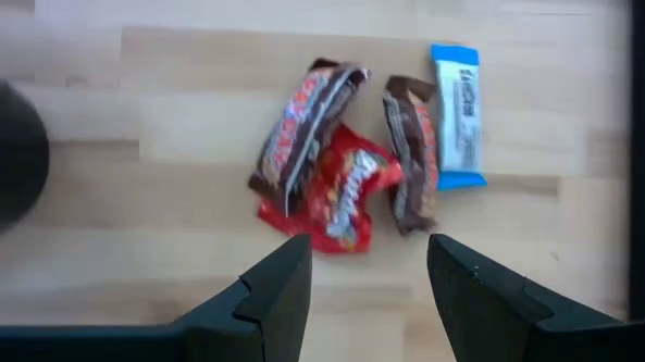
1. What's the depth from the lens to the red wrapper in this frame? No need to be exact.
~211 mm
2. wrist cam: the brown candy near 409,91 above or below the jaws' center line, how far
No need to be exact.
up 38 mm
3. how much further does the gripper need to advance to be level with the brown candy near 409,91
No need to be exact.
~126 mm
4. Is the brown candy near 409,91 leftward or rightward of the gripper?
right
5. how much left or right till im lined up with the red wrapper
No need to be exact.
left 3 mm
